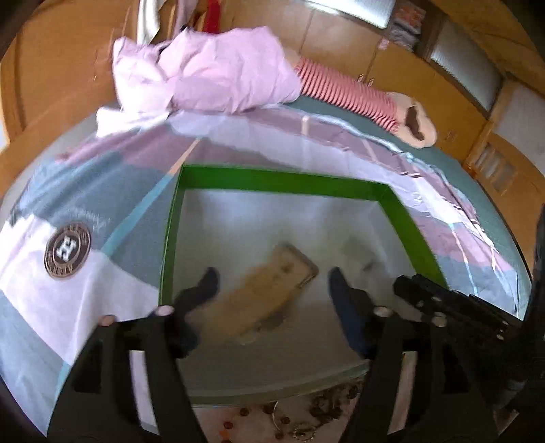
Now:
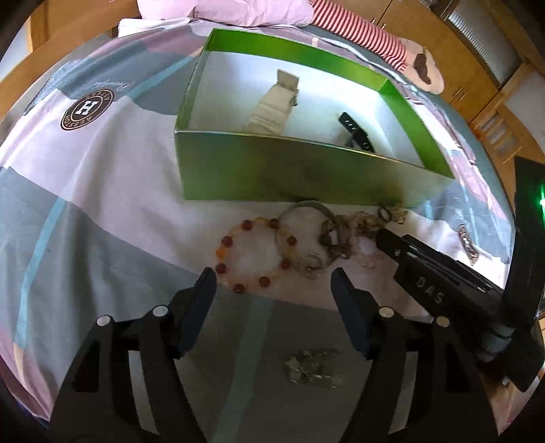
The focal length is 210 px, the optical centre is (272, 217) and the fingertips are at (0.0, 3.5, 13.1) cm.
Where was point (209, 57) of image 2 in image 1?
[184, 197]
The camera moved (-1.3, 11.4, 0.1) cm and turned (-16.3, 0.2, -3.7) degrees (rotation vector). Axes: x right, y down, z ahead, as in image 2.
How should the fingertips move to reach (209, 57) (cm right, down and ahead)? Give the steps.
In image 1: (184, 197)
Lens distortion: too large to triangulate
Estimated depth ≈ 19.7 cm
Right of the camera ≈ -7.9 cm
Down from the camera ≈ -20.0 cm
Offset = (right, down, depth) − fingertips = (-7.9, -20.0, 19.7) − (0.0, 3.5, 13.1) = (-7.9, -23.5, 6.6) cm
Between the fingers? no
